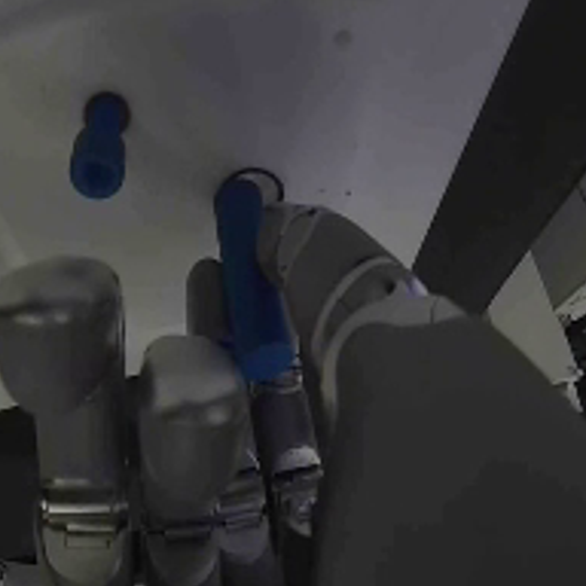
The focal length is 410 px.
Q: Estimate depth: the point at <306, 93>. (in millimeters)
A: 117 millimeters.
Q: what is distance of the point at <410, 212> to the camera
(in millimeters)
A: 175 millimeters.
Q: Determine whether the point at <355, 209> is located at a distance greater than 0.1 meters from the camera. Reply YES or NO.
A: YES.
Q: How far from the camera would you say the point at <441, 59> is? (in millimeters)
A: 121 millimeters.
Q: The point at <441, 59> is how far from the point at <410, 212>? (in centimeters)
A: 6.3 centimeters.
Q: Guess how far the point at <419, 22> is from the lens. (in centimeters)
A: 11.1 centimeters.
